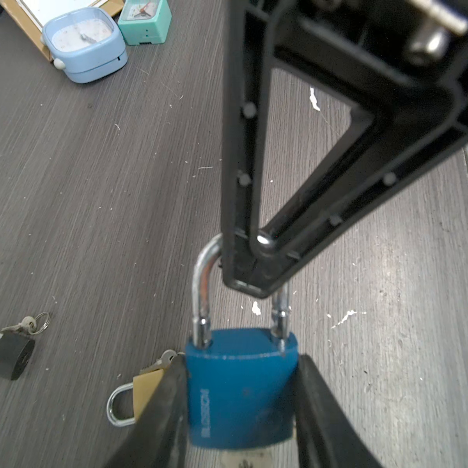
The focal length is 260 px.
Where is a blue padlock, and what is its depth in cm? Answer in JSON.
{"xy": [241, 389], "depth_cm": 8.3}
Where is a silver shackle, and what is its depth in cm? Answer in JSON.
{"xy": [202, 284], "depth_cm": 8.1}
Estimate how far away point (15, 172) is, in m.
0.331
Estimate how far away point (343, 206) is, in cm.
6.9
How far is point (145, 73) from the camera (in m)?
0.367
